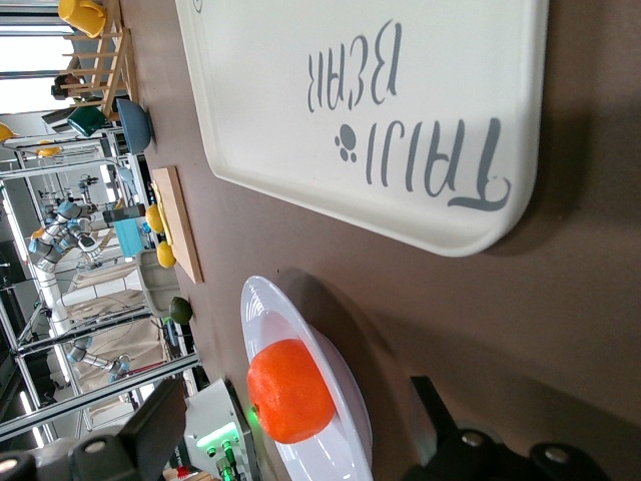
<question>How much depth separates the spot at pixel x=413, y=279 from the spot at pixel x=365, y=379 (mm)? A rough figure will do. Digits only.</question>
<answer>71</answer>
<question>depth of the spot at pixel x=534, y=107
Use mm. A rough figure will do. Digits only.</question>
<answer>107</answer>
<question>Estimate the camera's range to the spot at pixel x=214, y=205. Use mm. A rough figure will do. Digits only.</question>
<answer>520</answer>
